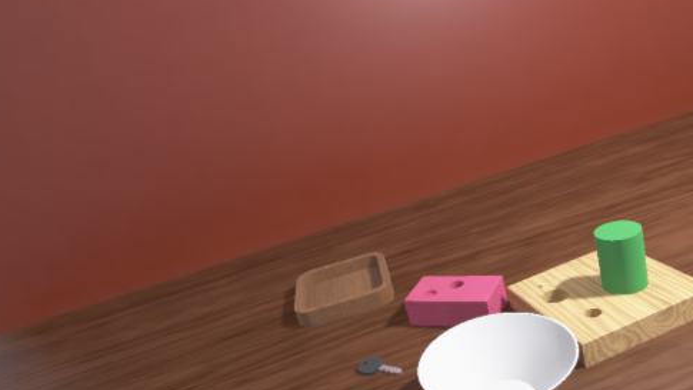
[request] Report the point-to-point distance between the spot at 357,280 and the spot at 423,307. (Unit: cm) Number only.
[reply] 14.6
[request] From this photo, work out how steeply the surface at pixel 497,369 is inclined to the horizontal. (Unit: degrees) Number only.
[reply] 46
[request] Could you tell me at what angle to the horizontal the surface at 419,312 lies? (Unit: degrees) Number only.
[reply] 90
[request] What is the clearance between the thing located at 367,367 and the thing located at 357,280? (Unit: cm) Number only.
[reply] 9.1
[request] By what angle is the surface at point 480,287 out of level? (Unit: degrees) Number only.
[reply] 0
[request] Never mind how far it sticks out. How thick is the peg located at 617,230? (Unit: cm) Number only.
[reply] 3.5
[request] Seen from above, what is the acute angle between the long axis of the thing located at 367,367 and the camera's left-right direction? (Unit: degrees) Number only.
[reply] 41
